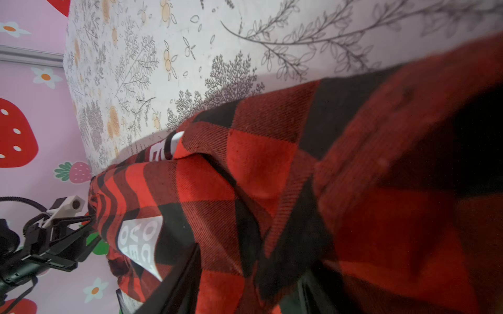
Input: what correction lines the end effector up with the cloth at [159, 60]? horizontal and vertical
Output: 7.9 cm to the left, 8.5 cm up
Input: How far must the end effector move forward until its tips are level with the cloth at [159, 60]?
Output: approximately 12.0 cm
